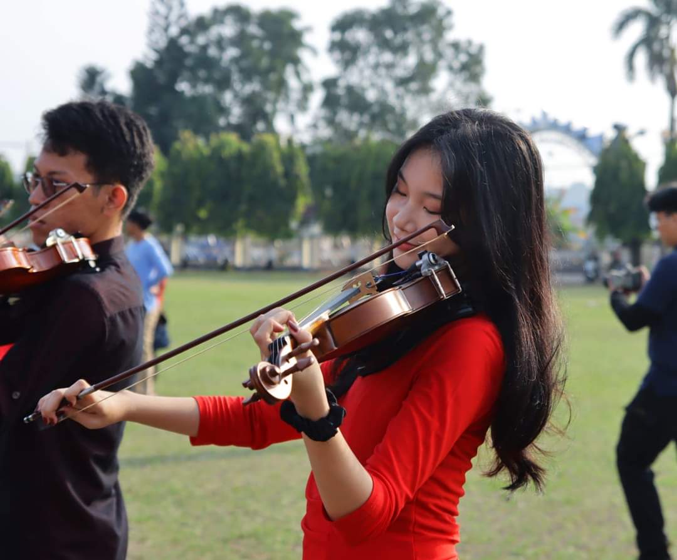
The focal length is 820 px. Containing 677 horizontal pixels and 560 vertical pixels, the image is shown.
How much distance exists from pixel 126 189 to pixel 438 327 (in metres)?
1.28

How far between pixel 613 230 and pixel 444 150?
39817 mm

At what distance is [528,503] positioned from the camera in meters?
5.18

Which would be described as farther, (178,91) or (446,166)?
(178,91)

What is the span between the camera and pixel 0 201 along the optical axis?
10.3ft

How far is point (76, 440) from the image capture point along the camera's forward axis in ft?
7.24

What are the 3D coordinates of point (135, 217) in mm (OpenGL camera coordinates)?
(-1994, 618, -8039)

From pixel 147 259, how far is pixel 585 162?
37.8 meters

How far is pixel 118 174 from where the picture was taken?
2.59m

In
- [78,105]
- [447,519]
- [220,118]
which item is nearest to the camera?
[447,519]

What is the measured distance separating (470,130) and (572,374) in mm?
9012

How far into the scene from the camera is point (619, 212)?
38812 millimetres

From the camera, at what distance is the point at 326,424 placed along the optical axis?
4.77 ft

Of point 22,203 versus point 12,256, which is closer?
point 12,256

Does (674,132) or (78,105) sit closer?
(78,105)

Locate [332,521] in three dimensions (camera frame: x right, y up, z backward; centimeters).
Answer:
(-1, -45, -152)

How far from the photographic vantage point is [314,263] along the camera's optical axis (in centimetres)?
5159

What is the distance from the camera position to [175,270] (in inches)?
1901

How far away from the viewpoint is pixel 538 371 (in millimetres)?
1832

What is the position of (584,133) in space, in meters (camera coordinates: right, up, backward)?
(12.72, 7.57, -42.41)

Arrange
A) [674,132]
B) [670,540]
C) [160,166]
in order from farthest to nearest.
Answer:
[160,166], [674,132], [670,540]

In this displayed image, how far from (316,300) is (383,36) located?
52.2m

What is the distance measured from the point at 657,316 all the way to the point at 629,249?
39.5 meters
